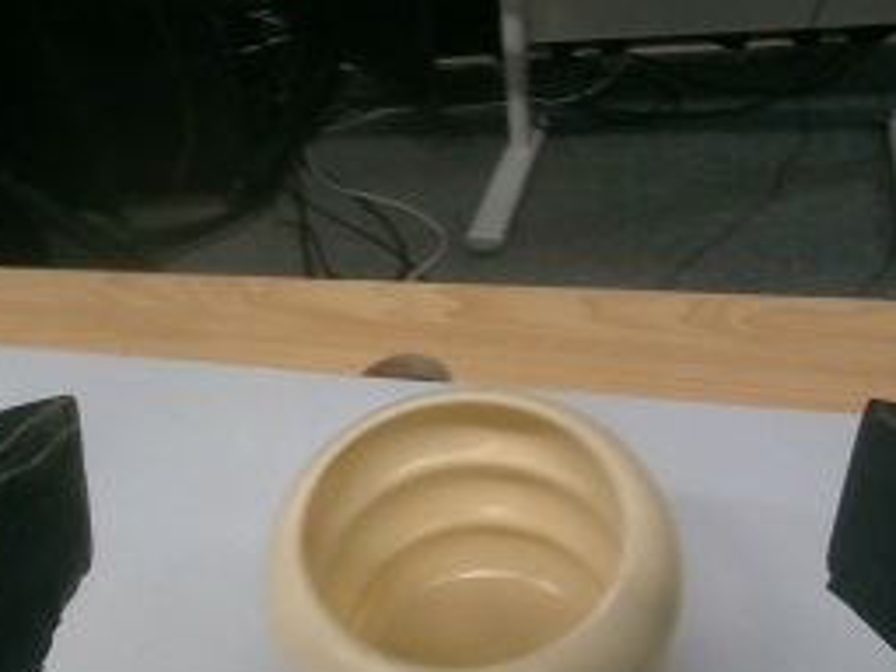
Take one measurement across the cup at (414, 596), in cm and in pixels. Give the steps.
Actual size ≈ 9.2 cm
Endpoints: (271, 596), (677, 596)
Size in pixels = 677 - 271 = 406 px
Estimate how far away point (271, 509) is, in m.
0.32
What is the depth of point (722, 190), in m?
1.48
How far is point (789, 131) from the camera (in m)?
1.58
